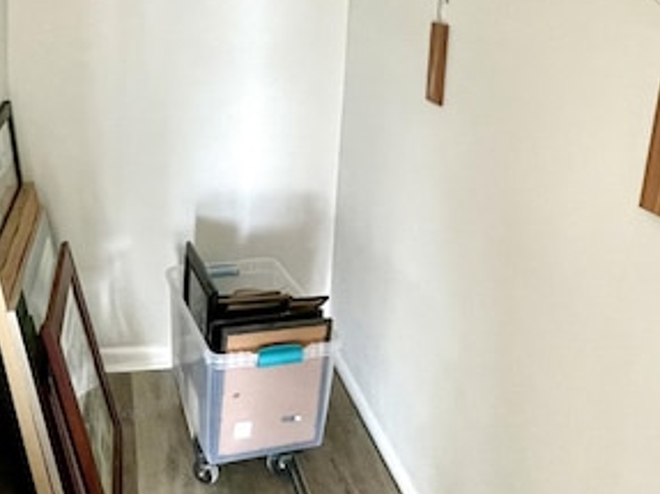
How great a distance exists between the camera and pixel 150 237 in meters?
2.97

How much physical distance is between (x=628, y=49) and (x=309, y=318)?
1248 millimetres

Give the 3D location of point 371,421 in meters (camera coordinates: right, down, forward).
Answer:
(0.13, 0.55, 2.75)

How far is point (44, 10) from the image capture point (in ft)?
8.59

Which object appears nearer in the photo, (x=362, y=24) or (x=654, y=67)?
(x=654, y=67)

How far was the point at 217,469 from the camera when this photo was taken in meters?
2.51

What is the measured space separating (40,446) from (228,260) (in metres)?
1.12

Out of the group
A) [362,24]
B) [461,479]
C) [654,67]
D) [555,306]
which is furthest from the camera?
[362,24]

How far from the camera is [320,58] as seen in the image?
9.58 feet

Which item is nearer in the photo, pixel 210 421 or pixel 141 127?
pixel 210 421

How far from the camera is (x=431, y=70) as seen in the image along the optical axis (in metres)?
2.16

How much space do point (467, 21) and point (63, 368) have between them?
4.17 ft

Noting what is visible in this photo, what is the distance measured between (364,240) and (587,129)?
133 cm

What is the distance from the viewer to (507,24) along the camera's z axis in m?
1.79

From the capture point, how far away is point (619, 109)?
142cm

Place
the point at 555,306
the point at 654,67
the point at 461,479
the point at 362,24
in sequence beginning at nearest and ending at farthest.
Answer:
the point at 654,67
the point at 555,306
the point at 461,479
the point at 362,24

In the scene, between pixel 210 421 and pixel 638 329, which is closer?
pixel 638 329

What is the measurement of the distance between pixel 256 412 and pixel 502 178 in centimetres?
100

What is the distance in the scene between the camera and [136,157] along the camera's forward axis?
2.86 meters

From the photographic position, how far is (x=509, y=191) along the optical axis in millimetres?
1802

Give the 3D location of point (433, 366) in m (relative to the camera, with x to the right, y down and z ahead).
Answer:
(0.27, 0.31, 2.25)

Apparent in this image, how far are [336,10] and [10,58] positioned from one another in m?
1.10

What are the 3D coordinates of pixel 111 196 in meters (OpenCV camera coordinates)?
(-0.75, -0.18, 2.88)
